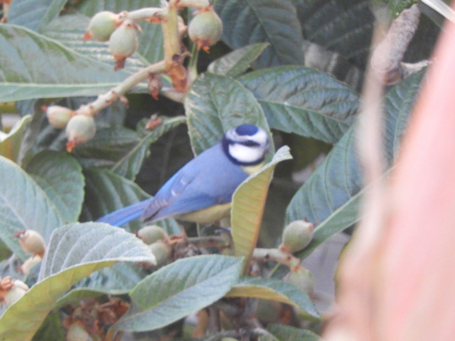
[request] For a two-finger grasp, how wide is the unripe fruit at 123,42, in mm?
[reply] Probably around 16 millimetres.
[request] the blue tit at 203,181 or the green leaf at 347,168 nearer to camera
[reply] The green leaf, it seems.
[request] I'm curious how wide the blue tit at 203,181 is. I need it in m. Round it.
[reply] It measures about 0.04 metres.
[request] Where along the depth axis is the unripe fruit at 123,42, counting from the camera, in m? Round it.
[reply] Estimated at 0.44 metres.
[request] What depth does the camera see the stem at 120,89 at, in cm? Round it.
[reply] Maybe 47 centimetres.
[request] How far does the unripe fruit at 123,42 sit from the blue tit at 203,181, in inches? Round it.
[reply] Roughly 6 inches in a straight line.
